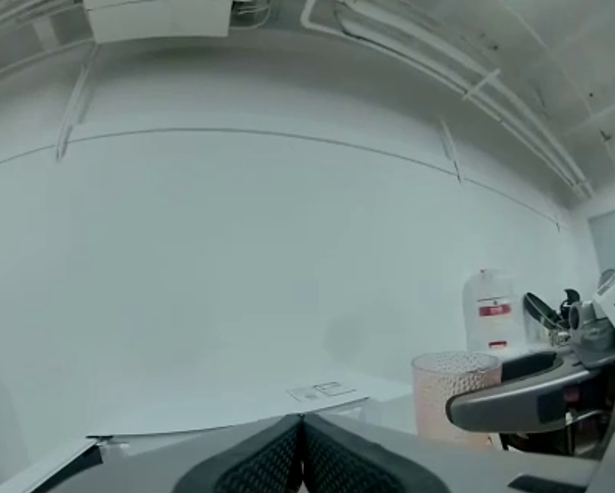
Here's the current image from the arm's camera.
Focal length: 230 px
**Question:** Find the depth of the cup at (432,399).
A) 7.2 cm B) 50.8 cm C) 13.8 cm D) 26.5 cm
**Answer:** C) 13.8 cm

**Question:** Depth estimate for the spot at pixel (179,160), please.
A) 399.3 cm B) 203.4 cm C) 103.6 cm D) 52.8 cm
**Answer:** C) 103.6 cm

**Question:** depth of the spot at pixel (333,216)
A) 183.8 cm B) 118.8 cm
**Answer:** B) 118.8 cm

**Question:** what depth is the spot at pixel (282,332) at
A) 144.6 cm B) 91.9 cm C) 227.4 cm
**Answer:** B) 91.9 cm

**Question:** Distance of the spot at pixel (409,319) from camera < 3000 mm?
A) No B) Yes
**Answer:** B) Yes

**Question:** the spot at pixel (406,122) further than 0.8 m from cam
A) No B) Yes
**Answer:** B) Yes

